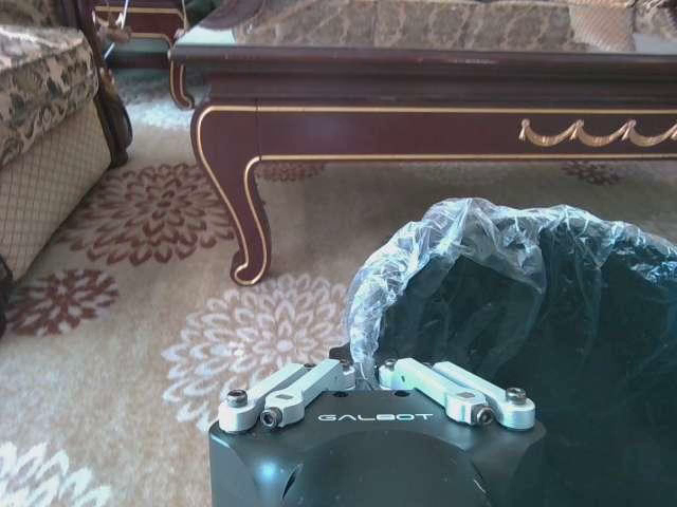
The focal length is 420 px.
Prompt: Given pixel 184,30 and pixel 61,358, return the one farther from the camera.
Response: pixel 184,30

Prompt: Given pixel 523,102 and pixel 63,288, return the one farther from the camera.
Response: pixel 63,288

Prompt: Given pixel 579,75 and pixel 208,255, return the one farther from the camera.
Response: pixel 208,255

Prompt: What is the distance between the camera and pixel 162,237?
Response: roughly 43.9 inches

